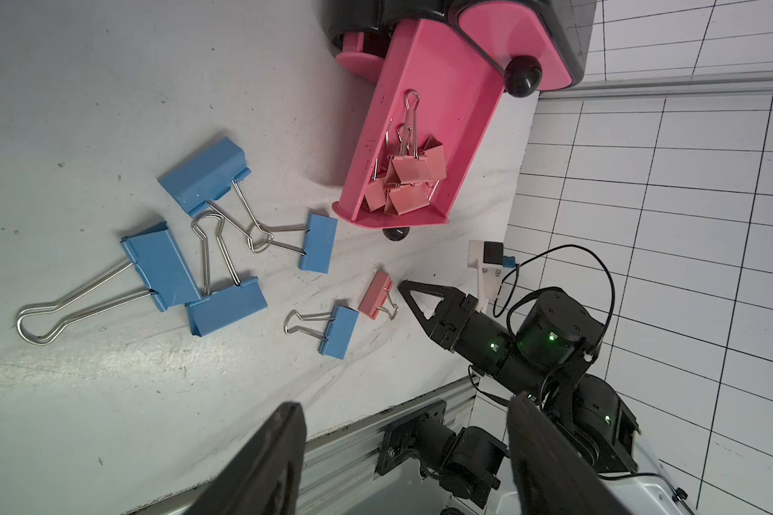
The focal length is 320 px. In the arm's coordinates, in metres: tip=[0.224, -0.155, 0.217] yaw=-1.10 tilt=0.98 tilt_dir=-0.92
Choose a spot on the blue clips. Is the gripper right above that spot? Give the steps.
Blue clips: at (160, 266)
Spot straight below the gripper: (140, 260)
Error right in the picture ≈ 0.008 m
Error up in the picture ≈ -0.006 m
Picture right, in the arm's axes = (cos(yaw), sin(yaw)) = (cos(-1.10), sin(-1.10)) = (0.454, -0.891)
Picture up, in the arm's axes = (-sin(yaw), cos(yaw)) = (0.891, 0.454)
Move = error right × picture right + error up × picture up = 0.008 × (0.454, -0.891) + (-0.006) × (0.891, 0.454) = (-0.002, -0.010) m
Target = tip + move = (0.224, -0.155) + (-0.002, -0.010) = (0.222, -0.165) m
Distance to move = √((-0.002)² + (-0.010)²) = 0.010 m
Lined up (within 0.02 m)? 0.010 < 0.02, so yes
